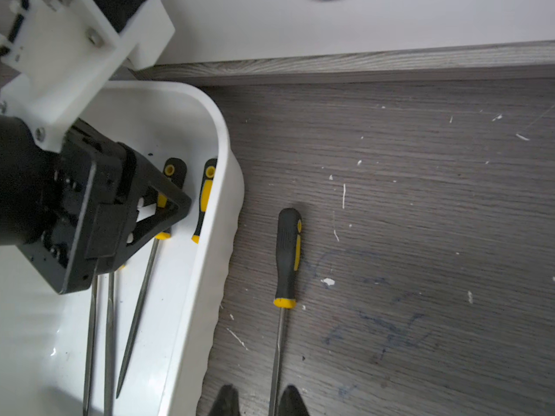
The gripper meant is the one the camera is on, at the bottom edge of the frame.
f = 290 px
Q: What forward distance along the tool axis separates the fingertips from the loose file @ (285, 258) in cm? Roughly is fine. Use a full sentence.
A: Depth-wise, along the approach, the loose file @ (285, 258) lies in front of the fingers by 10 cm.
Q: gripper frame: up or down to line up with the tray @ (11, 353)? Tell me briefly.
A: Move down.
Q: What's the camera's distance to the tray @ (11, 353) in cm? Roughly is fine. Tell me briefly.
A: The tray @ (11, 353) appears at a camera distance of 21 cm.
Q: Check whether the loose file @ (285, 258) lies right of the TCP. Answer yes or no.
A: yes
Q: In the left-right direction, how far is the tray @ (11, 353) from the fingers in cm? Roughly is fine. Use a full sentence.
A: The arm's lateral step to align the jaws with the tray @ (11, 353) is 19 cm left.
